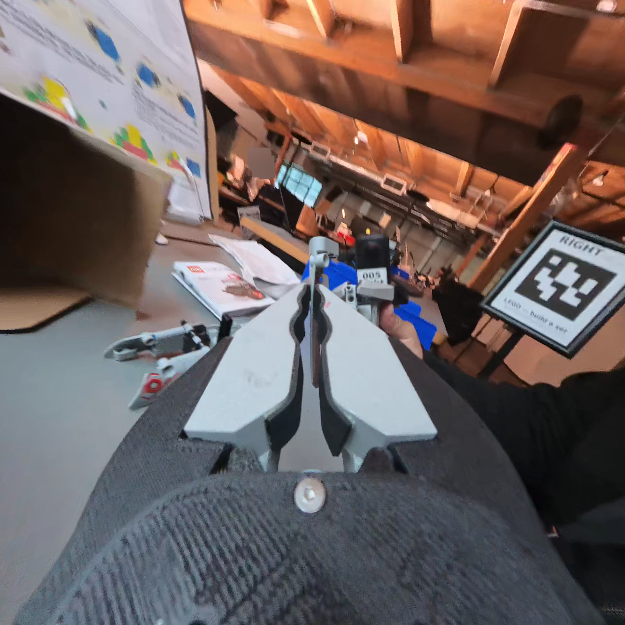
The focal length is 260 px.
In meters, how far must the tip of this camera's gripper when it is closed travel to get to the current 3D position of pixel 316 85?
5.506

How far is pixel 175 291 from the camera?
0.346m

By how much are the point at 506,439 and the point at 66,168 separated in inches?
21.77

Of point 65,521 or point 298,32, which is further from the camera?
point 298,32

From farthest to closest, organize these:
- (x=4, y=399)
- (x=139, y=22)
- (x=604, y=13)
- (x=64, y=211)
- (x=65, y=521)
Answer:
(x=604, y=13) → (x=139, y=22) → (x=64, y=211) → (x=4, y=399) → (x=65, y=521)

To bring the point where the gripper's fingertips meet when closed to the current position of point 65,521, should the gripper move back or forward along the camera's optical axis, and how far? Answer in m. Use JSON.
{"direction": "back", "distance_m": 0.037}

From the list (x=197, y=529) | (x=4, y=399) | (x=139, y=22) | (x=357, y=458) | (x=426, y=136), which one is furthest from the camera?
(x=426, y=136)

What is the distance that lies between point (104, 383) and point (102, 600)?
0.182m

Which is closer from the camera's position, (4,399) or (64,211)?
(4,399)

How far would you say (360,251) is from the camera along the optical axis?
0.353 m

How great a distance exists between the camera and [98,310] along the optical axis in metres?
0.243

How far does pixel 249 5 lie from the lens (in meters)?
4.253

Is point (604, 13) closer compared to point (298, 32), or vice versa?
point (604, 13)

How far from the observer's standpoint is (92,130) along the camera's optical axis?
31.3 cm

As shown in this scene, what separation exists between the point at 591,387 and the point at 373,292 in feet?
1.114

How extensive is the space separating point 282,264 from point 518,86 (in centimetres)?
426.4

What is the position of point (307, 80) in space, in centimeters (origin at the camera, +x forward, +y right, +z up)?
(429.2, -8.8, 379.1)

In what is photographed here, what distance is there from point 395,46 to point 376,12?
20.12 inches

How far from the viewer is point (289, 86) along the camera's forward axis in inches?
176.58

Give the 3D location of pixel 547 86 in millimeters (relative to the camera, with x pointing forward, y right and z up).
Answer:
(2957, 2648, 2545)

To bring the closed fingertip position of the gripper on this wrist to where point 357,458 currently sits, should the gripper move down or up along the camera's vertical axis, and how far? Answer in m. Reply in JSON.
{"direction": "down", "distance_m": 0.056}

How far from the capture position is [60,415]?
0.495ft

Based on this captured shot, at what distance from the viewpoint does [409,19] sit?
317.4cm

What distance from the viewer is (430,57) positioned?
339.7 centimetres

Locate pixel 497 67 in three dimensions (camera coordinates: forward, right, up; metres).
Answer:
(2.856, 2.016, 2.671)

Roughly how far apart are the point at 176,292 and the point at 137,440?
1.046 feet

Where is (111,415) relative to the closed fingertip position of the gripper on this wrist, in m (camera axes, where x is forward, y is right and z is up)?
(0.013, -0.126, -0.080)
